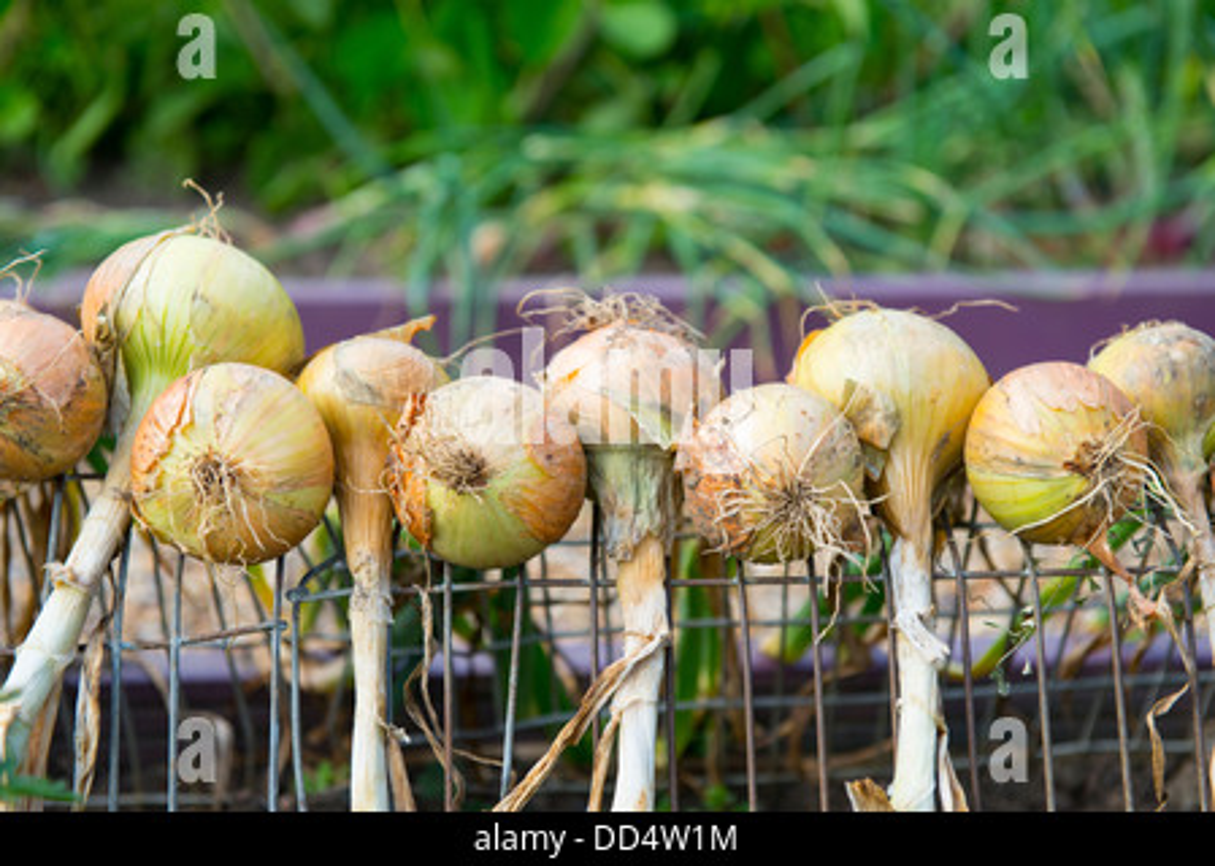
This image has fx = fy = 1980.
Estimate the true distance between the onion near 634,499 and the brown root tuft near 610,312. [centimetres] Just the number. 8.7
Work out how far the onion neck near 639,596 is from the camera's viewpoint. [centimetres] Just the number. 79.6
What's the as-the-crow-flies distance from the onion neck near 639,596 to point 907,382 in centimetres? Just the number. 13.8
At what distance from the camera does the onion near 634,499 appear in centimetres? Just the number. 80.6
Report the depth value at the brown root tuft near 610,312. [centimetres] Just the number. 84.1
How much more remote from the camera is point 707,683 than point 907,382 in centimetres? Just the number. 25.2
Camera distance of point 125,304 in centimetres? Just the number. 80.5
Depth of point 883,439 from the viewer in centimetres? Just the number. 79.3
